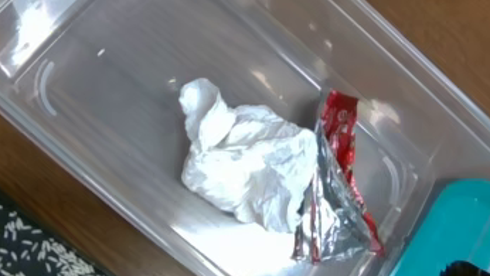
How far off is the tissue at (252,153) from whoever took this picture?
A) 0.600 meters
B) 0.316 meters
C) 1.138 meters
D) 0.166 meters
B) 0.316 meters
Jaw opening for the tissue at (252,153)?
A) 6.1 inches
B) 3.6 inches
B) 3.6 inches
